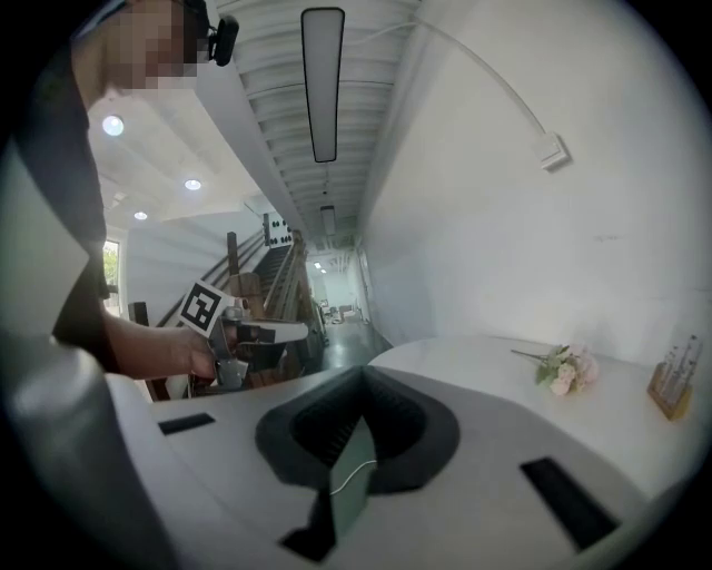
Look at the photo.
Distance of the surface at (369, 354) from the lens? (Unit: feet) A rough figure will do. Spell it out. nine feet
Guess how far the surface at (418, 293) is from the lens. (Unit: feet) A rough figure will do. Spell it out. five feet
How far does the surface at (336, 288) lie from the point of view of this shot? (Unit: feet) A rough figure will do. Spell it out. eighteen feet
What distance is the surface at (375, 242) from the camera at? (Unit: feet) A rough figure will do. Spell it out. eight feet
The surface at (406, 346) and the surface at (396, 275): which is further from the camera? the surface at (396, 275)
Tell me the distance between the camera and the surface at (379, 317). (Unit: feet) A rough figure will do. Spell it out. eleven feet
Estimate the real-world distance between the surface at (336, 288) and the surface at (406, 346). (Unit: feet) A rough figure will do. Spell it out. sixteen feet
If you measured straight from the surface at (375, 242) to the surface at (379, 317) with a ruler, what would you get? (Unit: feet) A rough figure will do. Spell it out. five feet
